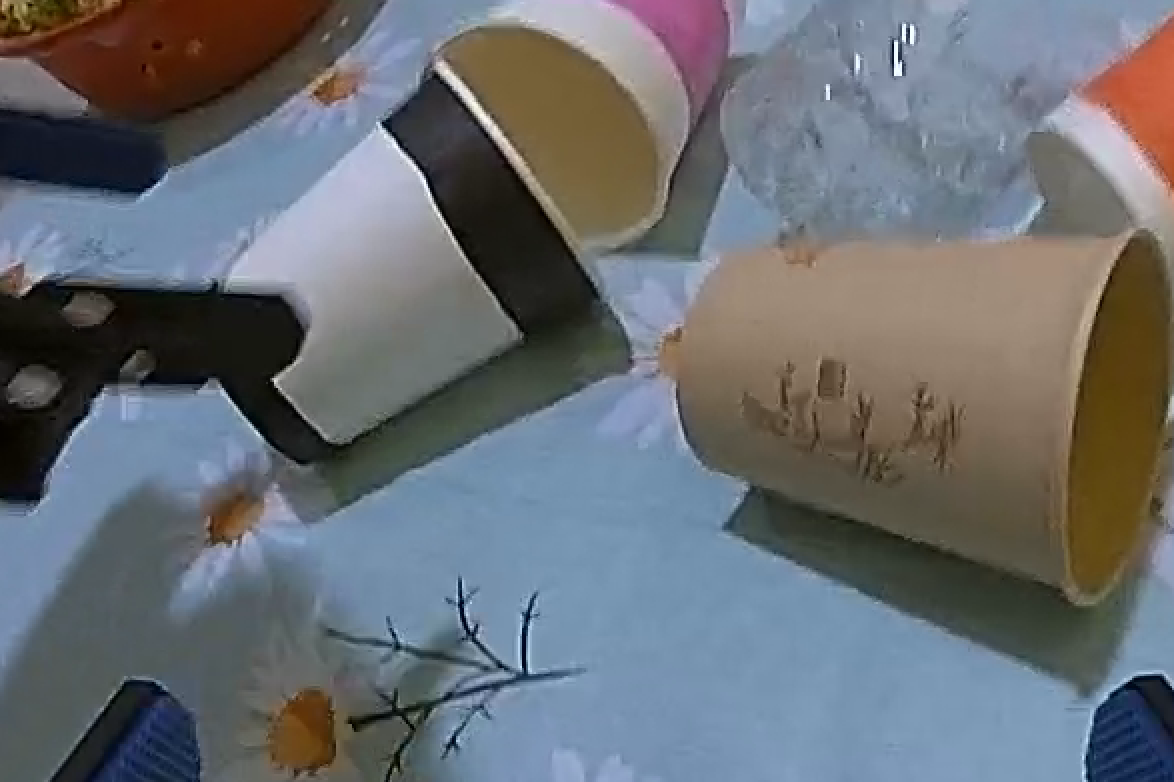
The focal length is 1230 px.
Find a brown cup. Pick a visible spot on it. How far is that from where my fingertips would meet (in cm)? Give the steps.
Where the fingertips would meet: at (642, 712), depth ≈ 12.9 cm
Brown cup: at (975, 403), depth ≈ 20.3 cm
Ahead = object depth - fingertip depth = 20.3 - 12.9 = 7.4 cm
Right of the fingertips ≈ 5.7 cm
Down from the fingertips ≈ -3.1 cm
Total distance = sqrt(ahead^2 + right^2 + down^2) = sqrt(7.4^2 + 5.7^2 + (-3.1)^2) = 9.8 cm
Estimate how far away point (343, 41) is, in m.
0.490
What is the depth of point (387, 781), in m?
0.254
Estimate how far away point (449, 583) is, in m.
0.286
